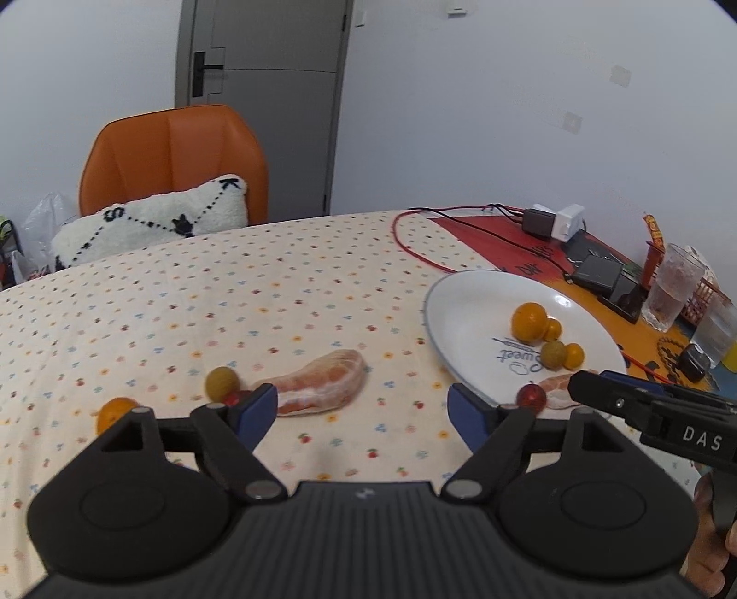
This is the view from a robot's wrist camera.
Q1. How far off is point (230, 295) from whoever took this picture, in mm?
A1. About 330 millimetres

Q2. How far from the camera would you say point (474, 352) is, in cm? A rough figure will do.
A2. About 30 centimetres

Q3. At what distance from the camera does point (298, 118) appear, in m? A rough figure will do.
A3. About 1.61 metres

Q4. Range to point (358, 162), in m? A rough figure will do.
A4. About 1.63 metres

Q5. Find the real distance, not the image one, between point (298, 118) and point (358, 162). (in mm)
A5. About 424 millimetres

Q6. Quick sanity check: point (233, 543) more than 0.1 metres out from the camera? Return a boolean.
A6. False

